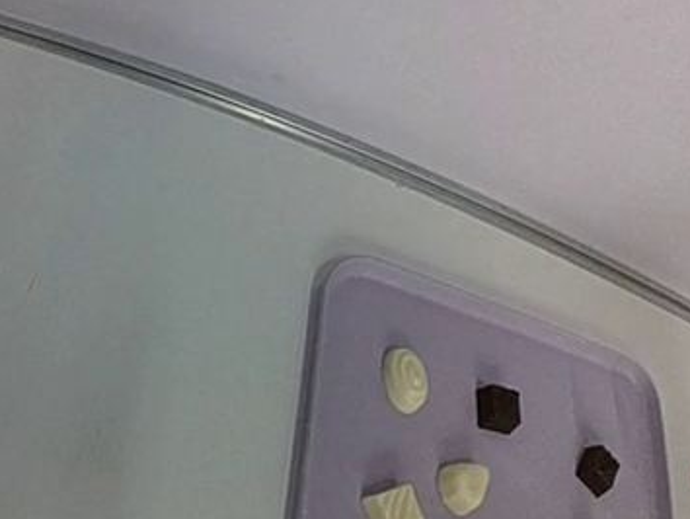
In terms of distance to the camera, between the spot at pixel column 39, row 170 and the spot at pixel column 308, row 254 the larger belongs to the spot at pixel column 308, row 254.
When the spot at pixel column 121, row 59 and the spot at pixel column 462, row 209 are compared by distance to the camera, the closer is the spot at pixel column 121, row 59.
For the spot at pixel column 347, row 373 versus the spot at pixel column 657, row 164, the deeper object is the spot at pixel column 657, row 164.
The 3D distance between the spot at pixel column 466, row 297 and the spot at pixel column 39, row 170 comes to two hundred eighty-four millimetres.
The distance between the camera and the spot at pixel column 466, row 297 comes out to four hundred forty-six millimetres.
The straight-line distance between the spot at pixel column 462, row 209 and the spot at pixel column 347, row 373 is one hundred ninety-eight millimetres.
